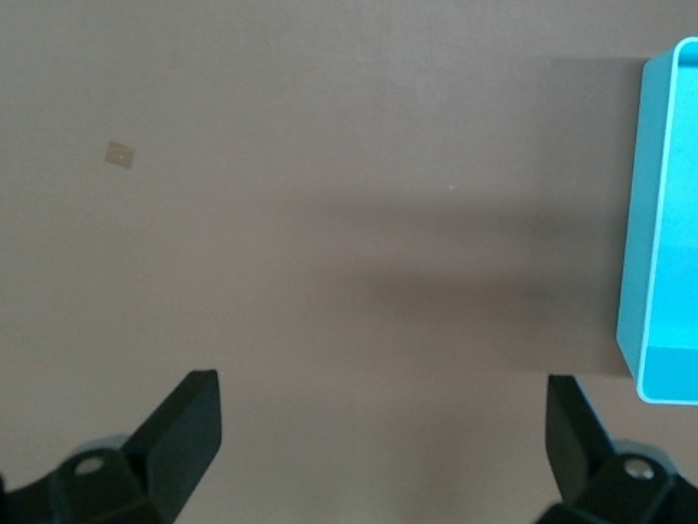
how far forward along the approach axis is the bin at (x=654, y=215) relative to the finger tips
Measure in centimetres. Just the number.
31.6

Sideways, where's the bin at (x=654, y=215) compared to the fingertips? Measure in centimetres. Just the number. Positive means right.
21.1

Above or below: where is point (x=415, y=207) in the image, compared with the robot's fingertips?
above

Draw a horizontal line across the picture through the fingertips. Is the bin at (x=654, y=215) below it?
no

